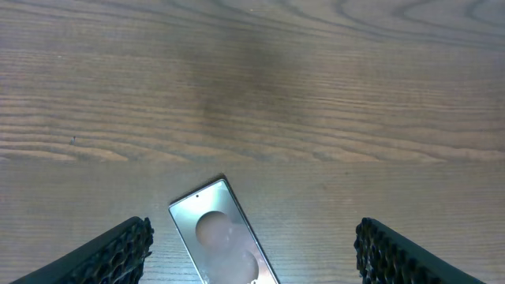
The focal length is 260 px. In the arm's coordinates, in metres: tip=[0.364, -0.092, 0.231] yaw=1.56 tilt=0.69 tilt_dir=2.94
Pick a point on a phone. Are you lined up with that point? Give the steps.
Phone: pixel (223, 248)
Spot straight below the gripper: (225, 208)
Gap right in the image ≈ 0.000 m
Gap up in the image ≈ -0.048 m
Image right, in the arm's axes = (cos(yaw), sin(yaw)) = (cos(1.56), sin(1.56)) = (0.011, 1.000)
Image up, in the arm's axes = (-sin(yaw), cos(yaw)) = (-1.000, 0.011)
Move = gap right × image right + gap up × image up = 0.000 × (0.011, 1.000) + (-0.048) × (-1.000, 0.011) = (0.048, -0.001) m
New position = tip + move = (0.364, -0.092) + (0.048, -0.001) = (0.412, -0.093) m
Distance to move = √(0.048² + (-0.001)²) = 0.048 m
Lined up (within 0.02 m)? 0.048 ≥ 0.02, so no
